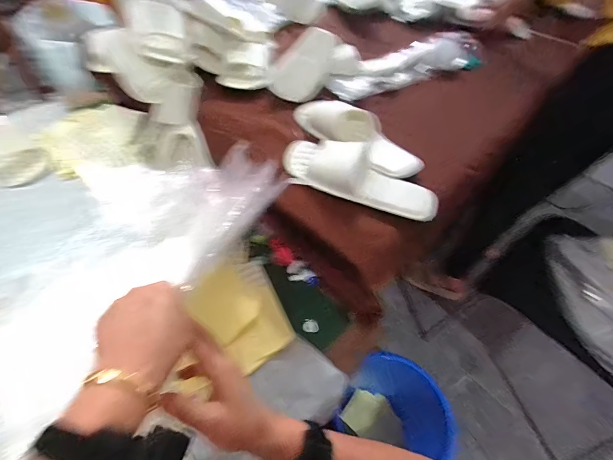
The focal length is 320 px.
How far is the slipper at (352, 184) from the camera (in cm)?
52.9
